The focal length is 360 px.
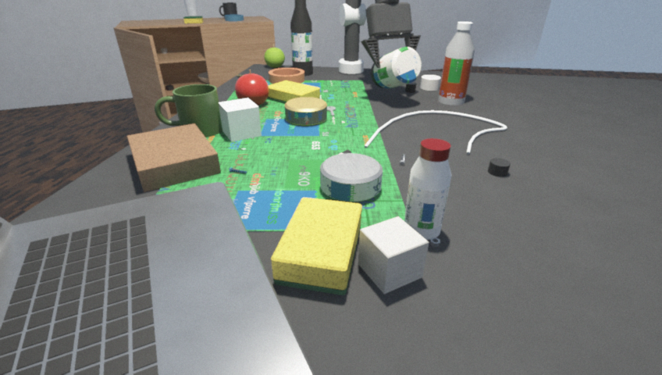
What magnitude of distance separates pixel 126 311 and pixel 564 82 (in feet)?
3.758

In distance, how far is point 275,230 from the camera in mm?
423

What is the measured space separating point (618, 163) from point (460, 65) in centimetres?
35.4

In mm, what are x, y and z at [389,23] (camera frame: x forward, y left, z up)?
(772, -126, 349)

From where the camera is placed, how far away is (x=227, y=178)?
1.735 ft

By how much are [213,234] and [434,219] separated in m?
0.243

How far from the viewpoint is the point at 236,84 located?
778 millimetres

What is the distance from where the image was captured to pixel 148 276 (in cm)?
34.1

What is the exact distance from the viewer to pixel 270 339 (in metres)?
0.285

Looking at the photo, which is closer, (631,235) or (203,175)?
(631,235)

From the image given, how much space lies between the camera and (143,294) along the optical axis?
324mm

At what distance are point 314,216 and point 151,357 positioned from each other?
0.192 m

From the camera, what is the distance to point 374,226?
1.169ft

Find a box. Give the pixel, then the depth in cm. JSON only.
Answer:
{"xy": [172, 156], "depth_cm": 51.5}

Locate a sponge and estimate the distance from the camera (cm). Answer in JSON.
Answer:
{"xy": [318, 246], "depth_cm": 34.8}

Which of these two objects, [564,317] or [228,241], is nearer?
[564,317]

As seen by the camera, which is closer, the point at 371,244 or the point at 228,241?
the point at 371,244

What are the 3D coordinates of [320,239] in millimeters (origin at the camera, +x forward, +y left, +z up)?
(357, 10, -51)

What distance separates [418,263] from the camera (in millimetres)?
345
